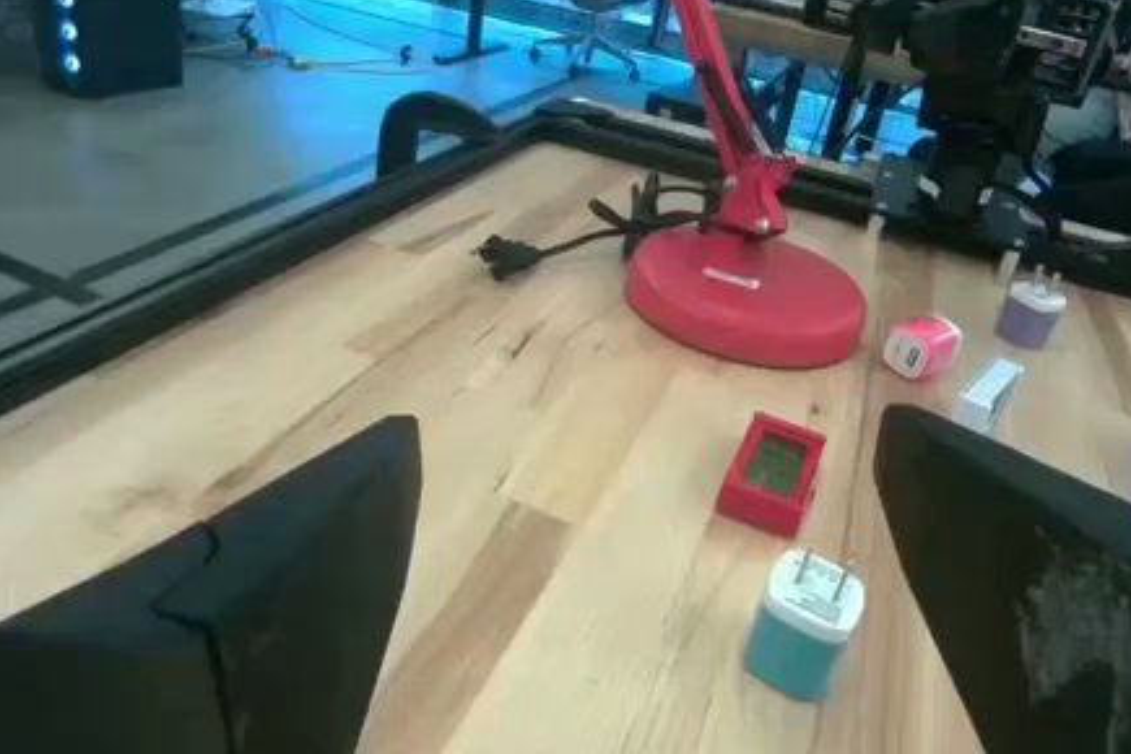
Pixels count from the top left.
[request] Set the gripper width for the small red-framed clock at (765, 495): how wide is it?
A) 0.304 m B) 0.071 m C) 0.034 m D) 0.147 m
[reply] C)
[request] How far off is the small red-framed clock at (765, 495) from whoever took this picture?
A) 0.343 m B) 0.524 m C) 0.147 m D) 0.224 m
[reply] A)
